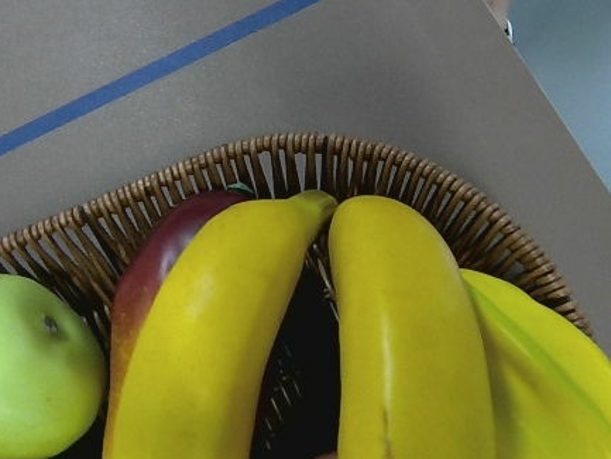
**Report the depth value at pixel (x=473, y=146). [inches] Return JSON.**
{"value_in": 12.0}

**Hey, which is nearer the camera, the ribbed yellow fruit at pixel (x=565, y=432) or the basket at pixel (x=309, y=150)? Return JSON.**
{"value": "ribbed yellow fruit"}

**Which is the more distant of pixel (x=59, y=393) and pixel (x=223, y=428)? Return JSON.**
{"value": "pixel (x=59, y=393)"}

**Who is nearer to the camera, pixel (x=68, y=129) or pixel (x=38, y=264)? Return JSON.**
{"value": "pixel (x=38, y=264)"}

